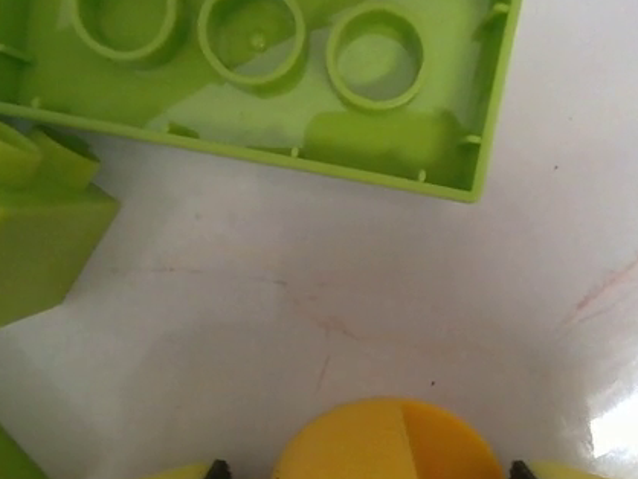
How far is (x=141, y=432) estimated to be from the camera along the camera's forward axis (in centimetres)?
9.4

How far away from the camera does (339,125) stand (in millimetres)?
85

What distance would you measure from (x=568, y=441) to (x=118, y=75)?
86 millimetres

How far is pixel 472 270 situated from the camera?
0.291 feet

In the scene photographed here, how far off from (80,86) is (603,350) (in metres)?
0.085

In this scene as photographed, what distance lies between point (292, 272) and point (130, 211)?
0.083 ft

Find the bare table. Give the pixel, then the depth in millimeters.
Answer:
[605,209], 87 millimeters

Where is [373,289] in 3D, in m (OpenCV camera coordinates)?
(0.008, 0.007, 0.090)

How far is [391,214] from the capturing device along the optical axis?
89 mm

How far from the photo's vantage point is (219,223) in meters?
0.090

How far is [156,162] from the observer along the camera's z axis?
0.090 metres

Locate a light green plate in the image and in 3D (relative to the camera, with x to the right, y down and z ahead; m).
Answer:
[252,41], at (-0.009, -0.027, 0.085)

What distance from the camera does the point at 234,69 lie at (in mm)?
85

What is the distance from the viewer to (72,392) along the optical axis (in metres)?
0.093

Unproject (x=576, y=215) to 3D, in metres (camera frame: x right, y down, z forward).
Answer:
(0.038, -0.004, 0.087)

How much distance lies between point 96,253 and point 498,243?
2.35 inches
